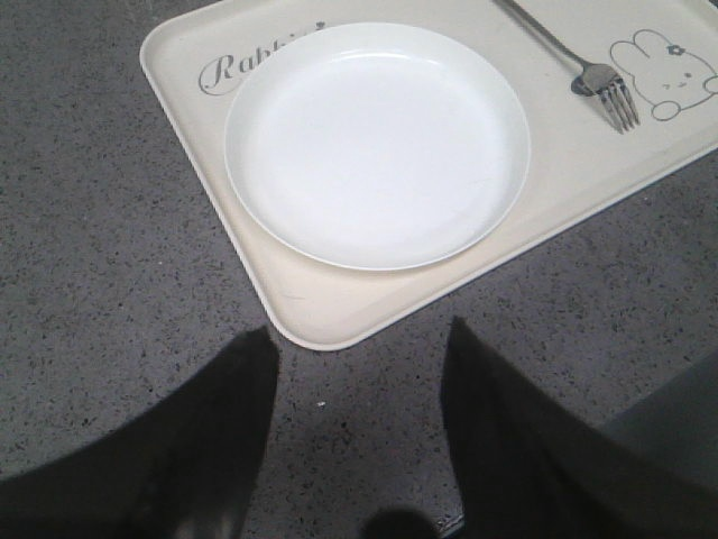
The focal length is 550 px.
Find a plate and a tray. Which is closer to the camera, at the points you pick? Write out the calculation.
Plate: pixel (377, 143), depth ~ 35.2 cm
Tray: pixel (200, 53), depth ~ 39.0 cm
Comparison: 35.2 < 39.0
Answer: plate
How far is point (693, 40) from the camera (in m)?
0.396
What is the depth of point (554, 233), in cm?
32.2
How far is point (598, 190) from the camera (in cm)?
34.0
